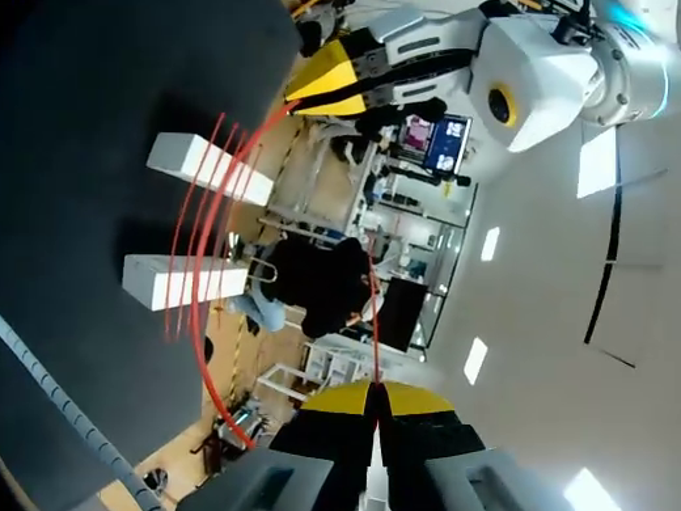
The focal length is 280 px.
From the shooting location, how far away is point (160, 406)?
515 millimetres

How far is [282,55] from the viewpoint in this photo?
57.6cm

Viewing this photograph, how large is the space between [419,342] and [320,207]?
12.645ft

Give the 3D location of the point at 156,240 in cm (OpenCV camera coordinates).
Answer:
(-36.3, -3.1, 45.4)

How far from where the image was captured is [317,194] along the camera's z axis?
131.18 inches

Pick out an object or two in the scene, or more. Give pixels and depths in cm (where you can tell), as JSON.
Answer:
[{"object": "tape", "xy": [195, 311]}, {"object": "blocks", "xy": [206, 168], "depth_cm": 40.1}]

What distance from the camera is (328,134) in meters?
2.232

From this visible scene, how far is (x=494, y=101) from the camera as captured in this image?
0.129 meters

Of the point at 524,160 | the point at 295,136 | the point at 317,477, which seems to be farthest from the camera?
the point at 524,160

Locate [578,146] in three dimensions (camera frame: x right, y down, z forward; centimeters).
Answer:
(241.9, -119.4, 191.0)

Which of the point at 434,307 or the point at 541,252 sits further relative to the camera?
the point at 434,307

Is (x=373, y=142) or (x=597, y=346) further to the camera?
(x=373, y=142)

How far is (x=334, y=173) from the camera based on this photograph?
364.1 centimetres

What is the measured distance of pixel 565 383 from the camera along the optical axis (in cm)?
134.1

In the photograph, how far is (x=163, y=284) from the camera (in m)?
0.379

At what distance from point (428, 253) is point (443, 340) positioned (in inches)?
73.69

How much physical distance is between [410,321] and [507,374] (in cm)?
131.9

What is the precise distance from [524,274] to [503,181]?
8.457ft
